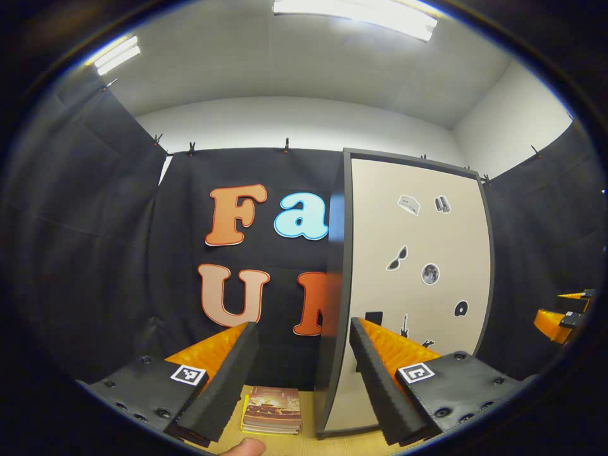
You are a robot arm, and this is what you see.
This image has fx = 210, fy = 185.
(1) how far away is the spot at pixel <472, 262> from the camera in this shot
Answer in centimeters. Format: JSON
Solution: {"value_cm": 31.7}
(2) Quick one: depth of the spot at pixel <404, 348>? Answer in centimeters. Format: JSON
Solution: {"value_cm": 8.7}
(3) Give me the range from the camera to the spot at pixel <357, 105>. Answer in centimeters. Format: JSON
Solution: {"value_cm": 174.2}
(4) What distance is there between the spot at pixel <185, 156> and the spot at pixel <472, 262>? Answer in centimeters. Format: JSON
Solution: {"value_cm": 131.9}
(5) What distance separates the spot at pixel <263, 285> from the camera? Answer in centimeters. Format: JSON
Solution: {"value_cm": 75.2}
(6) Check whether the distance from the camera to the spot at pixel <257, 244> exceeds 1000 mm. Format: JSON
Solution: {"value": false}
